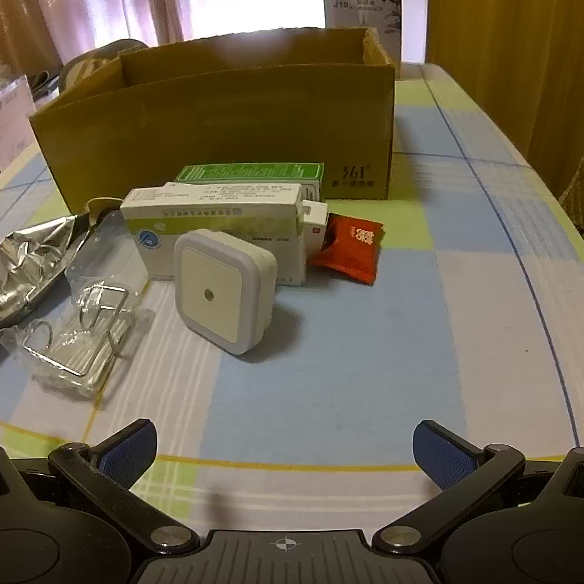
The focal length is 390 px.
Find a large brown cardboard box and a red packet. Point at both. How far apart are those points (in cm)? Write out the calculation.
Large brown cardboard box: pixel (296, 96), depth ≈ 26.9 cm
Red packet: pixel (348, 251), depth ≈ 27.6 cm
Difference in the image plane ≈ 13.1 cm
Depth difference = 27.6 − 26.9 = 0.7 cm
Distance = √(difference in the image plane² + depth difference²) = √(13.1² + 0.7²) = 13.1 cm
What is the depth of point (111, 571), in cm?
4.5
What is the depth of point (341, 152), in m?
0.306
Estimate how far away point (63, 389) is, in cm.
23.0
